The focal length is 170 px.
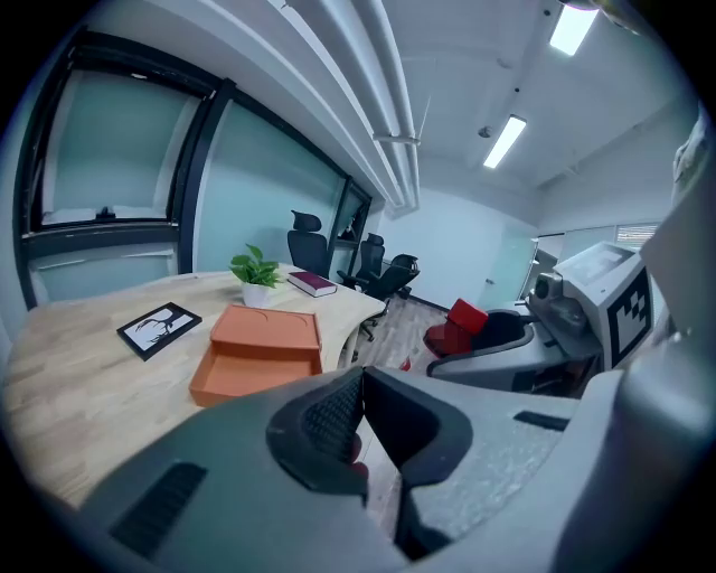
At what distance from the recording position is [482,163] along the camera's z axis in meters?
2.406

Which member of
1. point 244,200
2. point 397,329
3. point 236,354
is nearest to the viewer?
point 236,354

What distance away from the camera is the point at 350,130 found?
119.2 cm

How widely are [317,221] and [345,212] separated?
1204mm

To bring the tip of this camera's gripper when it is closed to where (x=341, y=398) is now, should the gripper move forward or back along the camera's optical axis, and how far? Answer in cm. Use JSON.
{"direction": "back", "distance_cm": 3.2}

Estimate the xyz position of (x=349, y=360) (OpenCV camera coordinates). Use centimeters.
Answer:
(-6.3, 46.9, 100.8)

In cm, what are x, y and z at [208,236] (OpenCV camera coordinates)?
(-98.7, -32.5, 86.6)

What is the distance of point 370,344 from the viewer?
182.2 centimetres

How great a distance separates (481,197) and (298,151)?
11.646ft

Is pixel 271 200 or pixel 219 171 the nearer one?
pixel 219 171

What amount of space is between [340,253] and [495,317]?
2.625 meters

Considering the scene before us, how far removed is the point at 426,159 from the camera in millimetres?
3060

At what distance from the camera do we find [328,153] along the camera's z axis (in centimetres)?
141.9

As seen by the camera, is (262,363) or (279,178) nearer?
(262,363)

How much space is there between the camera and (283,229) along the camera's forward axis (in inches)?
57.32

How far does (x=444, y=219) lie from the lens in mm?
3222

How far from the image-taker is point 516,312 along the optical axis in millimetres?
128

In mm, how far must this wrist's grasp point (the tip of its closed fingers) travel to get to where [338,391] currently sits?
39

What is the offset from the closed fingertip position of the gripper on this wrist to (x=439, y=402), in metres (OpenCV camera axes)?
(0.024, -0.007, -0.053)

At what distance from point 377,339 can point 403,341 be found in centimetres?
36.1

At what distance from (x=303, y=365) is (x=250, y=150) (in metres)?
1.390

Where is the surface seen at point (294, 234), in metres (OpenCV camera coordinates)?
(-0.482, -0.386, 1.182)

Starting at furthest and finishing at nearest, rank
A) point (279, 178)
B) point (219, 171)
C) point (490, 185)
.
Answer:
point (490, 185), point (279, 178), point (219, 171)

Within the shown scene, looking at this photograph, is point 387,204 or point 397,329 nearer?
point 397,329

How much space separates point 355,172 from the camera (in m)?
1.802

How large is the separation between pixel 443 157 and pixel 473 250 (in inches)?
80.53

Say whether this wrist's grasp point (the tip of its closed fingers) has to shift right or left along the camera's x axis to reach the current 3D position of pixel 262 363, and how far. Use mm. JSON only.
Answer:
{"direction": "left", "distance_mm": 230}
